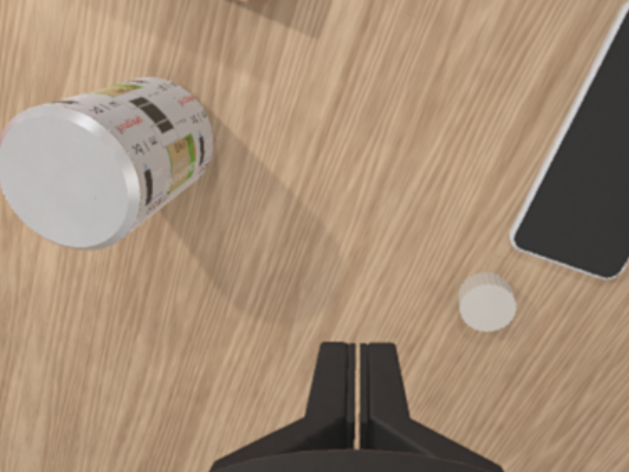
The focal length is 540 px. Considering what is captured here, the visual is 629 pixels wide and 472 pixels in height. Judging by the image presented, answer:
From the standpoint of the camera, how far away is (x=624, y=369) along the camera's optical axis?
37.5 cm

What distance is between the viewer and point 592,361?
0.38 metres

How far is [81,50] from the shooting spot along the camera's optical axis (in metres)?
0.35

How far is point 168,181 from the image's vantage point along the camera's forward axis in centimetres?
29.9

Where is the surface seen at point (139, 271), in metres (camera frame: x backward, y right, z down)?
(-0.415, -0.131, 0.027)

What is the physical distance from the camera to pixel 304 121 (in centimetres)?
34.7

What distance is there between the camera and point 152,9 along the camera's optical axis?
0.34 metres

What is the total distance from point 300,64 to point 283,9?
3.2 centimetres

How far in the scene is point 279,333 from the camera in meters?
0.41

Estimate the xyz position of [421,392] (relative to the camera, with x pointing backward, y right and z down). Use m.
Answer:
(-0.414, 0.083, 0.122)

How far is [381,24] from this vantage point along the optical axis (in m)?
0.32

